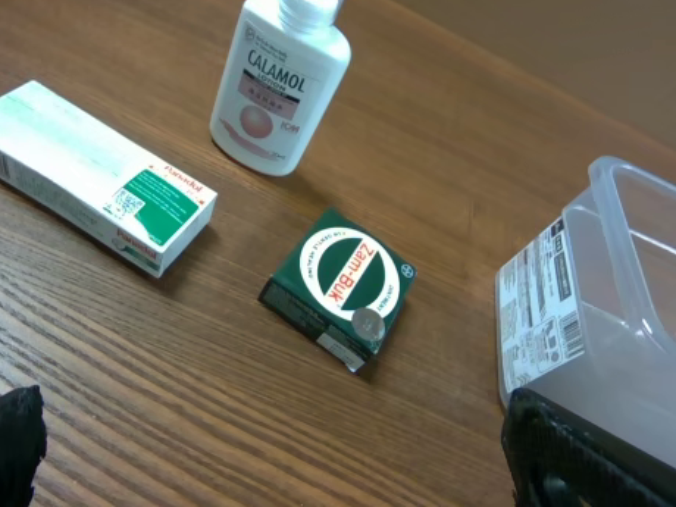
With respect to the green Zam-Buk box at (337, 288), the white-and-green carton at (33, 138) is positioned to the left in the frame.
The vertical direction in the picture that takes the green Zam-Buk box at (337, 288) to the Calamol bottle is up.
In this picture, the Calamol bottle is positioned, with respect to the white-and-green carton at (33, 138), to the right.
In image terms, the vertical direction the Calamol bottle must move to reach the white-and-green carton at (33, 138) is down.
